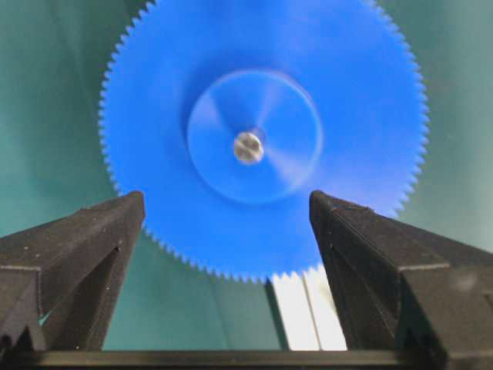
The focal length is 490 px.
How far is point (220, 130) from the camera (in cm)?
22.4
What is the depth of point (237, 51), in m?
0.217
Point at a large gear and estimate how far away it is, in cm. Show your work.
Pixel: (243, 105)
Opposite edges: (102, 139), (425, 139)
Span in pixels = 425 - 102 = 323 px
Real span ≈ 15.4 cm
Distance = focal length * real span / span in pixels = 490 * 15.4 / 323 = 23.4 cm
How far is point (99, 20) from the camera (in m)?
0.278
